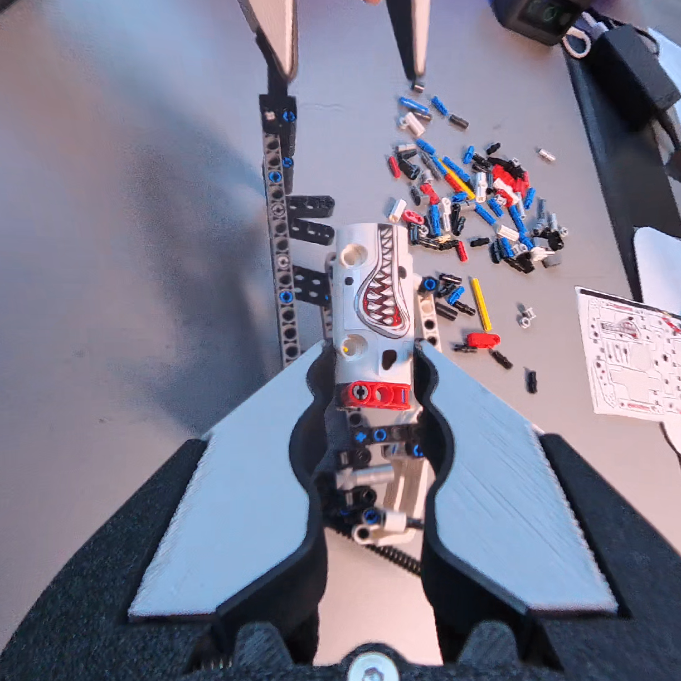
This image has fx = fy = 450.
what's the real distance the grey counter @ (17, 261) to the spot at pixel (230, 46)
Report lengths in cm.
~19.9 centimetres
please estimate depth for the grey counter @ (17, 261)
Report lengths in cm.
~22.8 centimetres
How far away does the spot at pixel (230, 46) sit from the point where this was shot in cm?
~32.6 centimetres
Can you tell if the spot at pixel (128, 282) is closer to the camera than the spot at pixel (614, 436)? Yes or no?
yes
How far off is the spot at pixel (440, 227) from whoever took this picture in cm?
~33.1 centimetres
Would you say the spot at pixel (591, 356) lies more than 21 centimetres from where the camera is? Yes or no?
yes
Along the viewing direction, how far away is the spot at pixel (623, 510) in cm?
~7.1 centimetres
